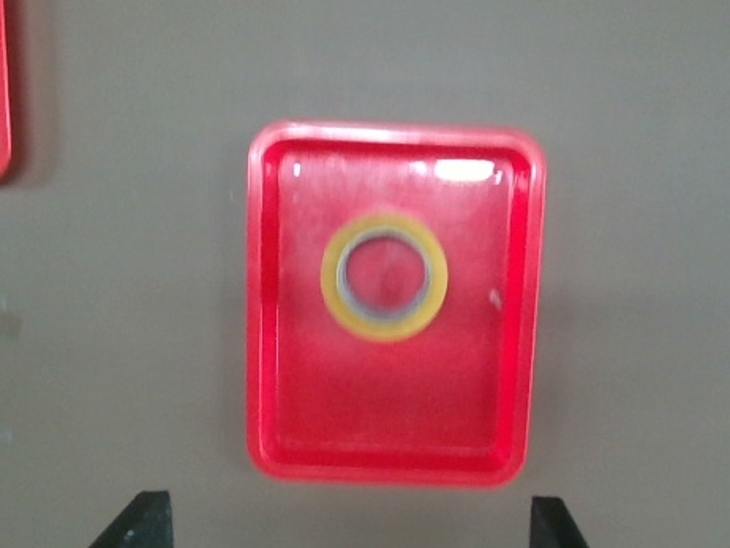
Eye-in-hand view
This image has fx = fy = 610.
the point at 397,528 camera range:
61.3 cm.
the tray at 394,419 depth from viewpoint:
59.9 cm.
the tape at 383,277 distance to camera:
58.4 cm.
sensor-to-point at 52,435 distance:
62.4 cm.
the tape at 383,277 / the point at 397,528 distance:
25.7 cm.
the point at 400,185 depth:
57.3 cm.
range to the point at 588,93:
55.5 cm.
